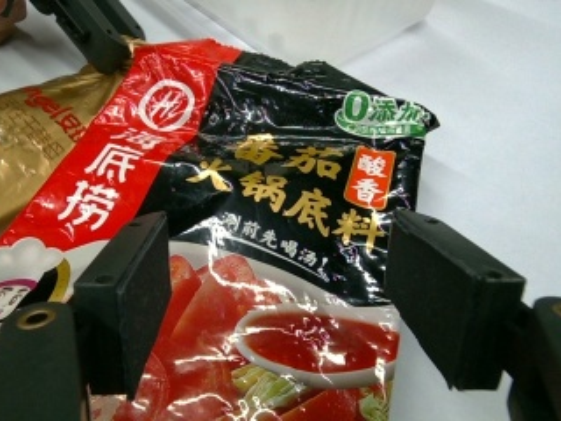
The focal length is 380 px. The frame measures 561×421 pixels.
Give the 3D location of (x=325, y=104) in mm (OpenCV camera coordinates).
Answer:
(20, -48, 173)

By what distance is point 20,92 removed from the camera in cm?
17.1

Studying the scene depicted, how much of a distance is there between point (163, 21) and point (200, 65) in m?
0.129

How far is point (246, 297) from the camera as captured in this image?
12.0cm

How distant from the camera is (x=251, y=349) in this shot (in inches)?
4.36

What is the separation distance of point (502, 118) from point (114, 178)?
214mm

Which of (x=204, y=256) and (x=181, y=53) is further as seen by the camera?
(x=181, y=53)

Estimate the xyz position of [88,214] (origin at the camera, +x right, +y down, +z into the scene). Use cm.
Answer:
(-6.8, 0.2, 13.0)

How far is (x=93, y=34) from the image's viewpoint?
0.186 meters

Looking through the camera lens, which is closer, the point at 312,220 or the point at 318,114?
the point at 312,220

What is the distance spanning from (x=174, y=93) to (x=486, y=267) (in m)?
0.150

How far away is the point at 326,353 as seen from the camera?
0.376ft

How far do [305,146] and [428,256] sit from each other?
0.096m

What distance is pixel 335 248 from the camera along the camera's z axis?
0.138m

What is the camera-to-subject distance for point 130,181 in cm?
13.7

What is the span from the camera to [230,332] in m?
0.113

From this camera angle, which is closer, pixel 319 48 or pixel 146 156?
pixel 146 156

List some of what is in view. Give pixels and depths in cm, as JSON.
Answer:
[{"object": "red packet", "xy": [288, 192], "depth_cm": 14.5}]
